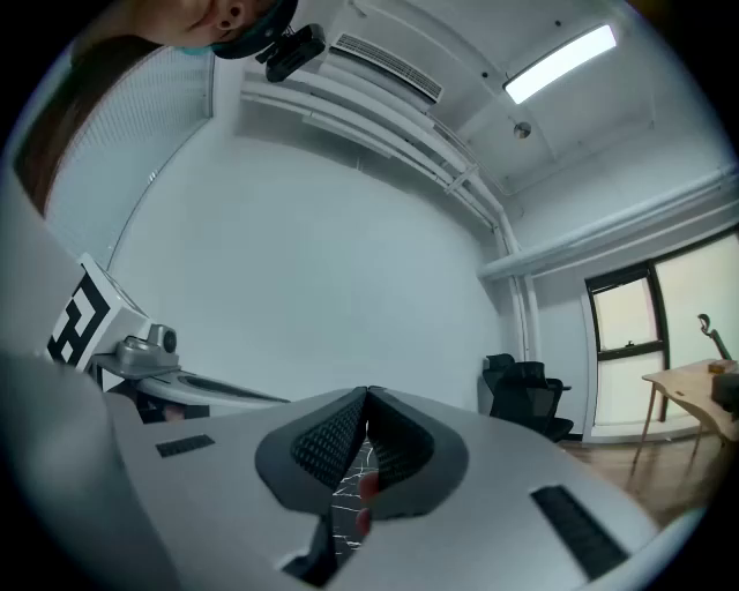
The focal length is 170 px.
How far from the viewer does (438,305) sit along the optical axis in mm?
1435

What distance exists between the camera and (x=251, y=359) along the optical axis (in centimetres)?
70.3

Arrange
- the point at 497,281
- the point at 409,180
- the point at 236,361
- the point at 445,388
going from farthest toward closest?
the point at 497,281 > the point at 409,180 > the point at 445,388 > the point at 236,361

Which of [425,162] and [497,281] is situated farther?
[497,281]

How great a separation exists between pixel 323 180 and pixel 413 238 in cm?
87.9

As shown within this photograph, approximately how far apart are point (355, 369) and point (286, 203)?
3.608 feet

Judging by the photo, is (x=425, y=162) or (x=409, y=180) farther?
(x=409, y=180)

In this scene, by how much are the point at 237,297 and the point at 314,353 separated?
0.487 meters

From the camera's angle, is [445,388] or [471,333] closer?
[445,388]

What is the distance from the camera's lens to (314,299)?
0.928m

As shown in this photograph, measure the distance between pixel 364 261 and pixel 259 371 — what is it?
886mm

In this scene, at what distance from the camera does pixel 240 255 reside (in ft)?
2.528

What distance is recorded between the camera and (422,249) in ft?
4.885

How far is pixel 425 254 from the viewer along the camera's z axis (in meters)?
1.499

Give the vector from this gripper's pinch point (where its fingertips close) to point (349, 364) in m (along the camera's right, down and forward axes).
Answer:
(-0.116, 0.333, 0.837)

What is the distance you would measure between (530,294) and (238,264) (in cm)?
268.0

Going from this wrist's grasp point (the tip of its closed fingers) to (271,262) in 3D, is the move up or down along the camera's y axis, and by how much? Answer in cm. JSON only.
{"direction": "up", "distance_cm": 23.6}

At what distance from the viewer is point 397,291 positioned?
123.6 cm

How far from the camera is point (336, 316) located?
96.9 cm

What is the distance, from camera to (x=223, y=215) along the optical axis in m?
0.748

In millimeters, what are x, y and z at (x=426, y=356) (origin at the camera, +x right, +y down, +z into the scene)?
(425, 456, 1251)

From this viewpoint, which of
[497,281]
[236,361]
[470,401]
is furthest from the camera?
[497,281]

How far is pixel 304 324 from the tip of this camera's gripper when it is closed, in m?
0.843

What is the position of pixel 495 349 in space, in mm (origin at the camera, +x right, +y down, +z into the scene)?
(1597, 674, 1884)

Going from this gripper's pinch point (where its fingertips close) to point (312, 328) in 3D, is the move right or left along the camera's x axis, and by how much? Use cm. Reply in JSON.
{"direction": "left", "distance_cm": 30.5}

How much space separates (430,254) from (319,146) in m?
1.391

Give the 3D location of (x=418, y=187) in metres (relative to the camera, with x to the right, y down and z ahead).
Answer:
(0.539, -1.236, 1.734)
